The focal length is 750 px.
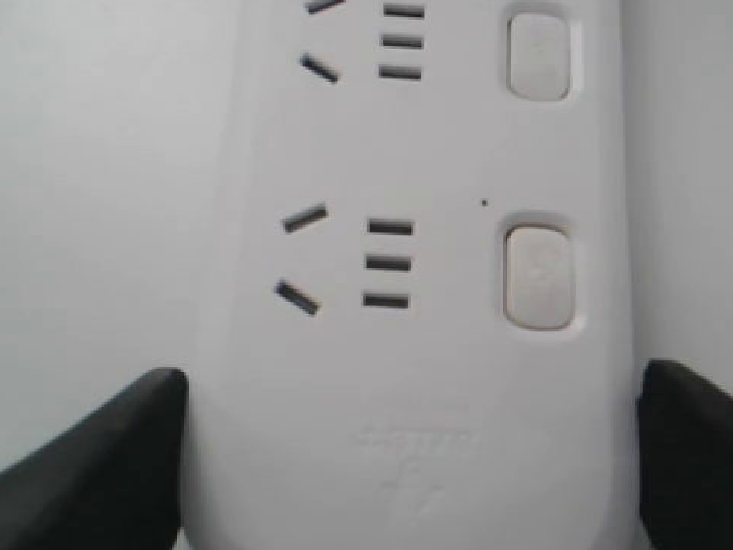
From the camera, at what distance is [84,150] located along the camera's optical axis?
15.5 centimetres

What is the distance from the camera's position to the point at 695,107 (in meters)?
0.16

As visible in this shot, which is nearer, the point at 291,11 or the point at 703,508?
the point at 703,508

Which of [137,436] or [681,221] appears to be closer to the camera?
[137,436]

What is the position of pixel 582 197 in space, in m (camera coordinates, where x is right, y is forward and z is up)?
(0.036, 0.122, 0.013)

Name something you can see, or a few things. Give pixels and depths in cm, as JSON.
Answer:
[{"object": "power strip", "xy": [409, 299], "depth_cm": 11.7}]

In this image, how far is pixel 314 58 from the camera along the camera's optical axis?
127 millimetres

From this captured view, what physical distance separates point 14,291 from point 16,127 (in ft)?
0.11

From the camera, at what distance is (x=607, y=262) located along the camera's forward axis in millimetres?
120

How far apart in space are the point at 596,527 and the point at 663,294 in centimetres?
5.9

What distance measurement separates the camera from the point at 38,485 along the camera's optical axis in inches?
3.30

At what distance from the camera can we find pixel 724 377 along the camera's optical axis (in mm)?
146

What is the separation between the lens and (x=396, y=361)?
0.11 meters

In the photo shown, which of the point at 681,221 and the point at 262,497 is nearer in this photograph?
the point at 262,497

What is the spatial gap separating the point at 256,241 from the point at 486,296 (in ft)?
0.12

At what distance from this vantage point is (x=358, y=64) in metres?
0.13

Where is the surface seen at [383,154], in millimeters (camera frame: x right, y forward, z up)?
(3, 122, 20)

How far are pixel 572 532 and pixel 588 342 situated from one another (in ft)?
0.09
